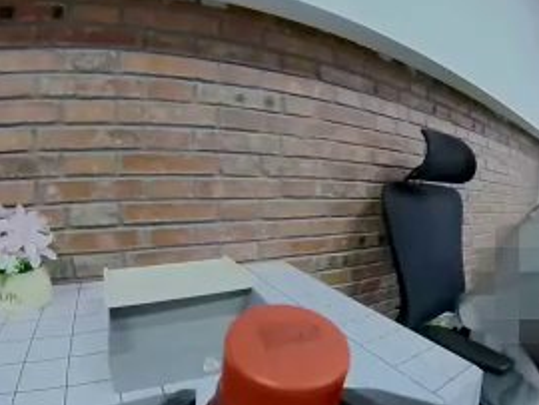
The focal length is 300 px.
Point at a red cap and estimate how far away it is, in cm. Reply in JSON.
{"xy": [284, 372], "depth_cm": 6.0}
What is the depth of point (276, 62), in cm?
74.9
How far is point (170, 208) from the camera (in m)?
0.722
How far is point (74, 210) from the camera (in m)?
0.626
